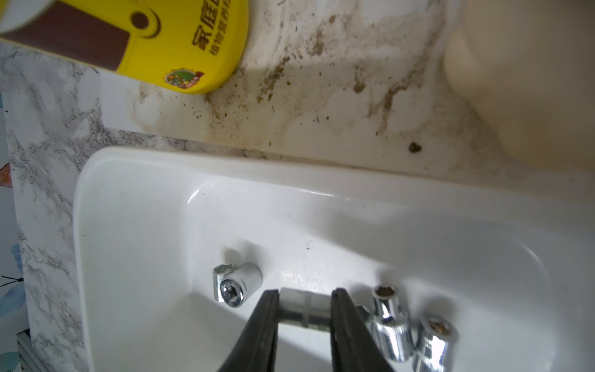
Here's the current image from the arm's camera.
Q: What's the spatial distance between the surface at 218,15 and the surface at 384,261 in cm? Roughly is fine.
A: Roughly 13 cm
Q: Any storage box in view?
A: Yes
